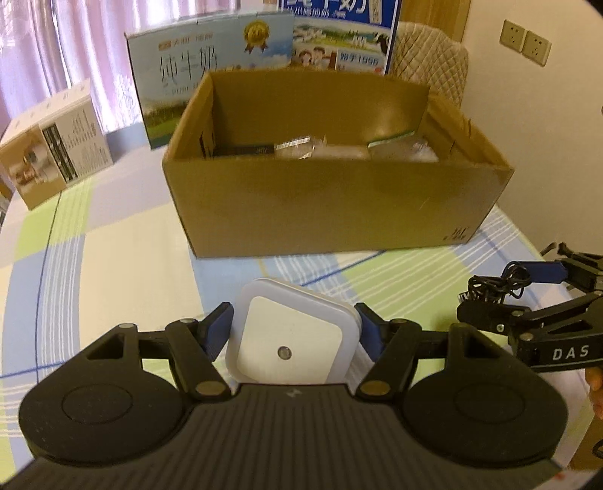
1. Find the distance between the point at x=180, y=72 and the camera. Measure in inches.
13.6 in or so.
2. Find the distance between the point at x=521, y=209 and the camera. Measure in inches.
27.1 in or so.
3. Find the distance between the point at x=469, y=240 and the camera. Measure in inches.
12.9 in or so.
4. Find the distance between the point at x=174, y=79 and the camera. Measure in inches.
13.7 in or so.
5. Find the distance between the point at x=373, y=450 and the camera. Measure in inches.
1.6 in or so.
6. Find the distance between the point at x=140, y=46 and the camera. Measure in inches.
10.9 in or so.
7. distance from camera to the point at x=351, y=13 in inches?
That's 15.2 in.
